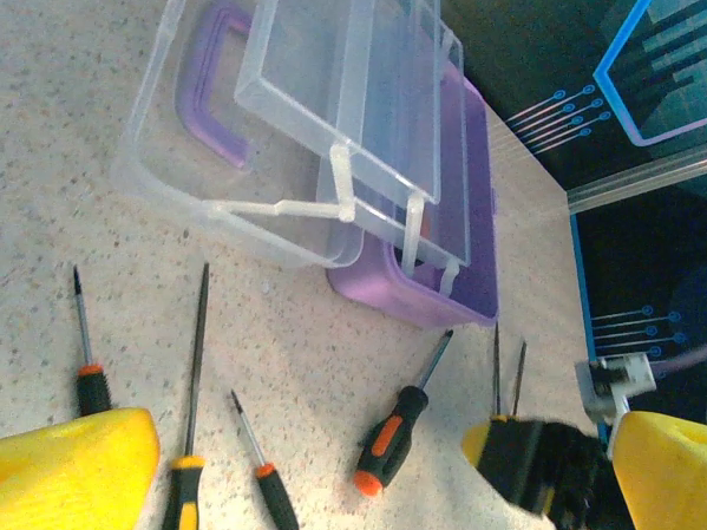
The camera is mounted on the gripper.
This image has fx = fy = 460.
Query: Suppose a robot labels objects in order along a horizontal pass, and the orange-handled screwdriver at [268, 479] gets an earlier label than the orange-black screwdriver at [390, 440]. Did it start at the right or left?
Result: left
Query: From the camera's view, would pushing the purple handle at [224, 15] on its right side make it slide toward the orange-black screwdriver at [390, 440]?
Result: no
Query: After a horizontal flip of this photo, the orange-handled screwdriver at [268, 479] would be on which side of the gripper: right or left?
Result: right
